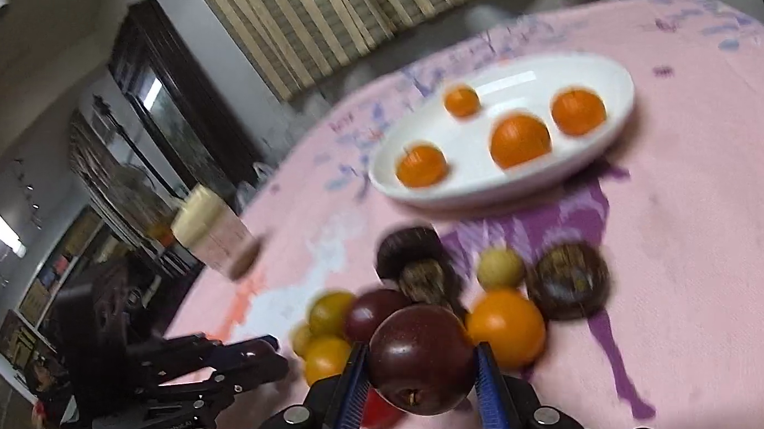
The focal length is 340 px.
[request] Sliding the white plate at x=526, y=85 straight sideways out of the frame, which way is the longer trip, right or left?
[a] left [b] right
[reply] [a] left
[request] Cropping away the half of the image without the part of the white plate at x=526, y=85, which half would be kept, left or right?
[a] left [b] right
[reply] [b] right
